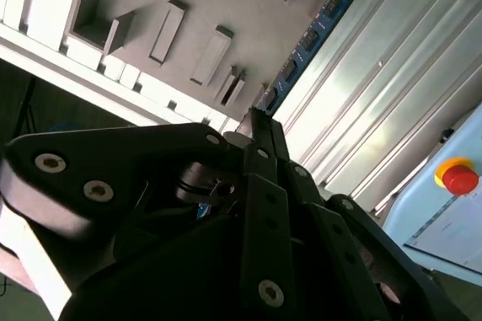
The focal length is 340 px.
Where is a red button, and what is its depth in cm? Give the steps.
Pixel: (460, 179)
Edges: (449, 169), (471, 191)
Apparent size = √((471 − 449)² + (191 − 169)²) = 31 px
Physical size ≈ 2.9 cm
Depth = focal length × physical size ÷ apparent size = 340 × 2.9 ÷ 31 = 31.8 cm
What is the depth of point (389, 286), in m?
0.10
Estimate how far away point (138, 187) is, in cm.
9.2
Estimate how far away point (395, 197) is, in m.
0.36
